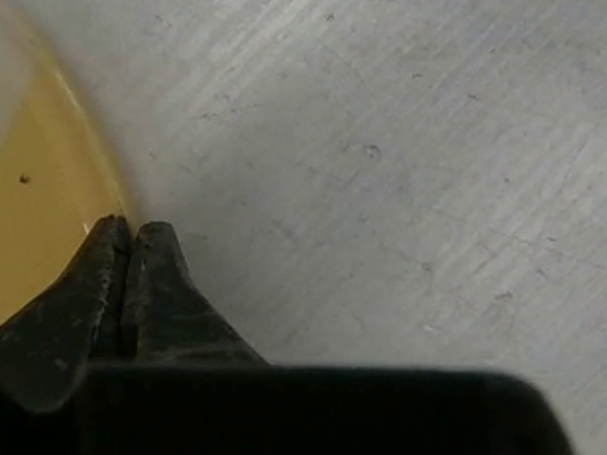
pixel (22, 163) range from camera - 15.4 cm
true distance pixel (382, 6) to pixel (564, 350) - 7.7 cm
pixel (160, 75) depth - 15.5 cm
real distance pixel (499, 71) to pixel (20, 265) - 10.5 cm
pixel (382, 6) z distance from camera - 15.4 cm
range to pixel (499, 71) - 15.7 cm
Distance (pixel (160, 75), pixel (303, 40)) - 3.0 cm
